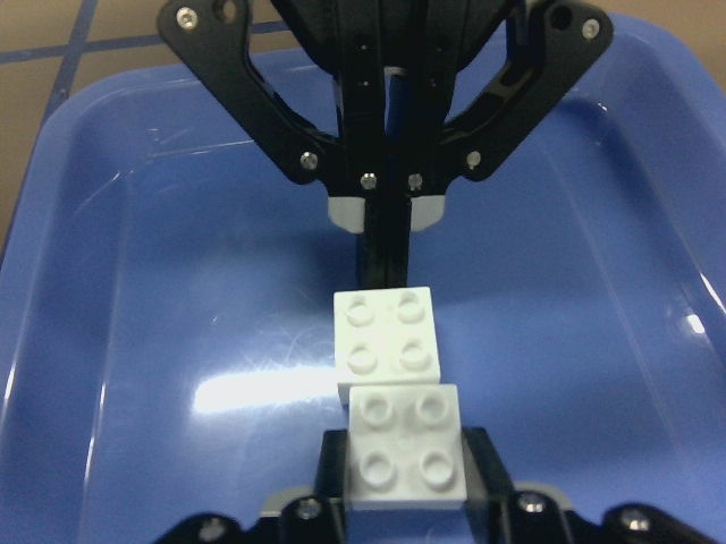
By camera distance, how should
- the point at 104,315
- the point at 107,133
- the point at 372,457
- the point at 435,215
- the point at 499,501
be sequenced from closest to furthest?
the point at 499,501 → the point at 372,457 → the point at 435,215 → the point at 104,315 → the point at 107,133

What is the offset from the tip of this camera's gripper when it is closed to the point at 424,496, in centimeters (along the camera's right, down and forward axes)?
(0.4, 0.1, -2.0)

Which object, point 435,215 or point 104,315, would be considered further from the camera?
point 104,315

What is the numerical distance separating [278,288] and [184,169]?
0.259ft

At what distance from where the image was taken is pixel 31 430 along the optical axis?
6.02 inches

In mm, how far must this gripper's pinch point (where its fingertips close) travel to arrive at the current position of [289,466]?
36

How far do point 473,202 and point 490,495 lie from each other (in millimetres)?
125

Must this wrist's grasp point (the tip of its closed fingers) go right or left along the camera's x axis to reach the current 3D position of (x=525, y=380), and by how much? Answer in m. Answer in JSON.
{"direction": "right", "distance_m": 0.041}

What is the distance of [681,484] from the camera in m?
0.155

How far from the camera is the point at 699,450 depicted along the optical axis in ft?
0.525

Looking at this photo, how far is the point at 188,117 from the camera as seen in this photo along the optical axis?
22.8 centimetres

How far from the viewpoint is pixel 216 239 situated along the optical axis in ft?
0.699

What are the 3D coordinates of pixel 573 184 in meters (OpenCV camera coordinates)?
(0.085, -0.035, 0.218)

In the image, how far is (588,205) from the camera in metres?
0.212

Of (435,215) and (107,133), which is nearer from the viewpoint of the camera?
(435,215)

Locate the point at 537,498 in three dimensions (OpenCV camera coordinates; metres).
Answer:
(0.036, 0.050, 0.114)

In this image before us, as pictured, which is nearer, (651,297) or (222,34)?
(222,34)

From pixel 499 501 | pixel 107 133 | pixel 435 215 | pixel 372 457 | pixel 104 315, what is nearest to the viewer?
pixel 499 501

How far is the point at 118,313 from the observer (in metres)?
0.197

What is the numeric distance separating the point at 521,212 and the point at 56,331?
174 millimetres

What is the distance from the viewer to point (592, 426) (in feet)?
0.544

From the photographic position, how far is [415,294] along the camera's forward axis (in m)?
0.170

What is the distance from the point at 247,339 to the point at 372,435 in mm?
64

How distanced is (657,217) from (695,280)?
3.0cm

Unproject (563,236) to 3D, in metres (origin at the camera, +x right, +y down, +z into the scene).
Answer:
(0.075, -0.013, 0.205)

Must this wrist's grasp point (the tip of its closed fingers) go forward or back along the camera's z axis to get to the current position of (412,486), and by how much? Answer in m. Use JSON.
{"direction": "back", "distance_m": 0.019}

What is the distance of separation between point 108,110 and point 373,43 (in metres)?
0.136
